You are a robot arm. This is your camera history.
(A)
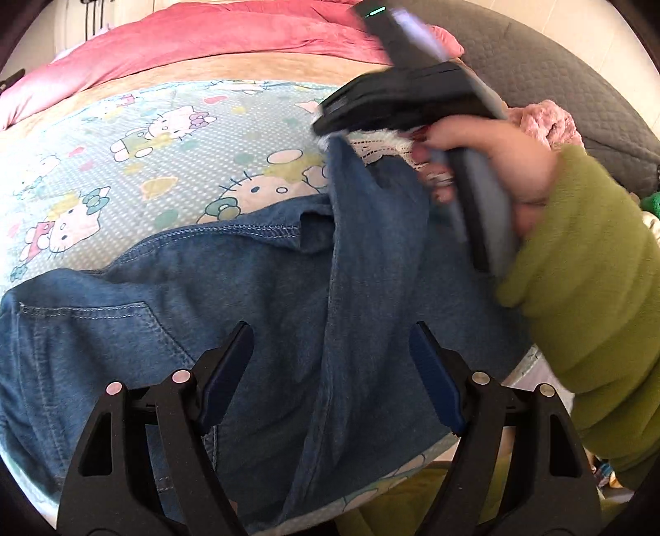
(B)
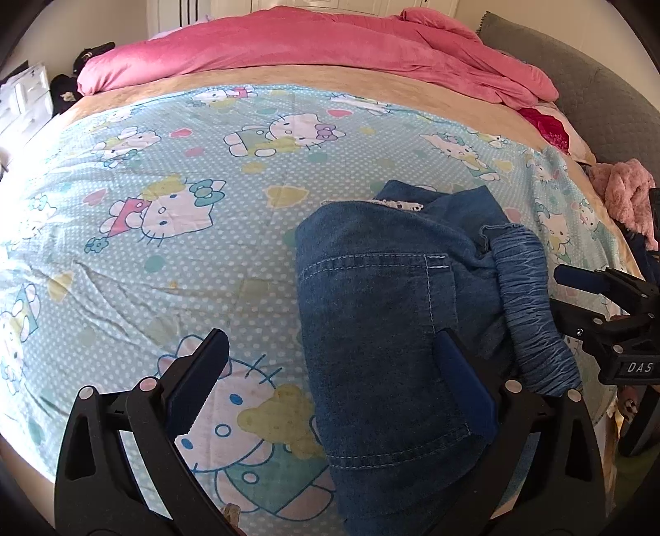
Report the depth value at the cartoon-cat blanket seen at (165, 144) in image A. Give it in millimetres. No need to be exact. approximately 212 millimeters
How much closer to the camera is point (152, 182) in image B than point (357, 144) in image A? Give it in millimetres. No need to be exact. 66 millimeters
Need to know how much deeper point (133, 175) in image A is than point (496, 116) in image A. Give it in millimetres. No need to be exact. approximately 77 millimeters
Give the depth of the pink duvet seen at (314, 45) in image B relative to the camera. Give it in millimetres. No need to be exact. approximately 466 millimeters
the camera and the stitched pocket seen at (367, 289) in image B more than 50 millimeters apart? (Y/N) Y
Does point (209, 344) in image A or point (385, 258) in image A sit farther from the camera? point (385, 258) in image A
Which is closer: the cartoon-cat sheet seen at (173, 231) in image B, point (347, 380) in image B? point (347, 380) in image B
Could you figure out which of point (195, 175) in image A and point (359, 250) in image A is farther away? point (195, 175) in image A
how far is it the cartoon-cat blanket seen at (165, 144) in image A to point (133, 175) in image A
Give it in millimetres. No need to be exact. approximately 54 millimeters
